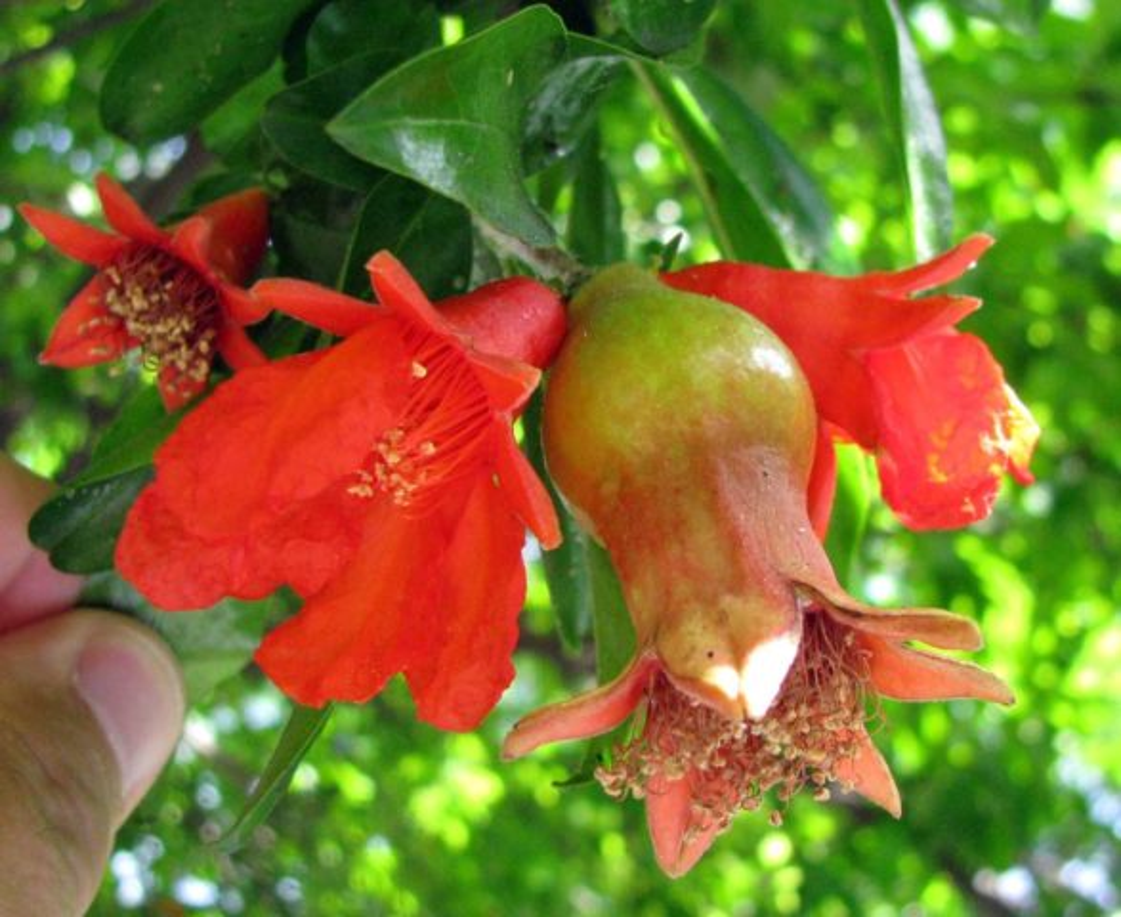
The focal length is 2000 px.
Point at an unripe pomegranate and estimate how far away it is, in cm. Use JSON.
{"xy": [686, 476], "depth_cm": 17.4}
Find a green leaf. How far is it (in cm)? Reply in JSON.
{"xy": [566, 554], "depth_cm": 22.1}
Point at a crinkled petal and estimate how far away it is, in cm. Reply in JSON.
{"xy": [470, 616], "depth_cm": 18.4}
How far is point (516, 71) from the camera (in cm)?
18.2
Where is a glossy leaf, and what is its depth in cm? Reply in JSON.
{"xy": [741, 170], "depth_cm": 22.2}
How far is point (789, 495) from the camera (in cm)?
17.6
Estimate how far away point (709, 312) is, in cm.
18.0
